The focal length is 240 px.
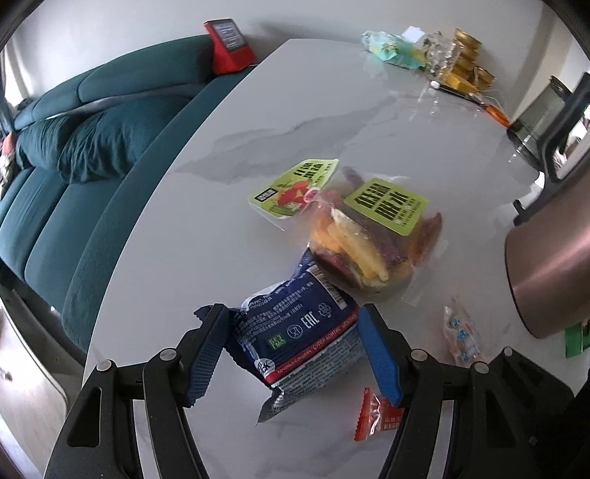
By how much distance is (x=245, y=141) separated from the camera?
222 mm

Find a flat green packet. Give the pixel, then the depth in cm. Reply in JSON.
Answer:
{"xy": [291, 188], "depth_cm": 16.2}

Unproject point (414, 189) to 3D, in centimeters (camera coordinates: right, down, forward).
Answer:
(11.8, -5.0, 20.8)

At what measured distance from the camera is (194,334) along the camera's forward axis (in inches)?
3.26

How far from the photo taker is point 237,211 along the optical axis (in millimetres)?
178

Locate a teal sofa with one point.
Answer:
[80, 161]

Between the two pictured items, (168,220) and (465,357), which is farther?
(168,220)

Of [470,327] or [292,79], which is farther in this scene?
[292,79]

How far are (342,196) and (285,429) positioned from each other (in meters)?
0.139

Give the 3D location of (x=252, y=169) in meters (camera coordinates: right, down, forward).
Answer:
(-0.038, -0.063, 0.202)

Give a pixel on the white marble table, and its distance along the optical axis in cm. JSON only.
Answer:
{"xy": [222, 226], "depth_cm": 17.1}

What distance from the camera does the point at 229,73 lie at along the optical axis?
0.572 meters

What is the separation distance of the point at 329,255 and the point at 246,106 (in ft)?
0.758

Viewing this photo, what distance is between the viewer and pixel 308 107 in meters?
0.264

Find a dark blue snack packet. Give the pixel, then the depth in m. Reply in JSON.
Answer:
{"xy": [295, 329], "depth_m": 0.107}

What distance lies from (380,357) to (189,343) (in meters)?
0.075

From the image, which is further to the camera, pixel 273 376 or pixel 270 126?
pixel 270 126

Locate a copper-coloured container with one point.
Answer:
(555, 257)

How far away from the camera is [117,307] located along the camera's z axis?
13.0 cm

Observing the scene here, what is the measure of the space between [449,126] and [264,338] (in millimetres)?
412

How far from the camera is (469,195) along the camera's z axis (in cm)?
21.7

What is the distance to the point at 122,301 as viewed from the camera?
133 millimetres
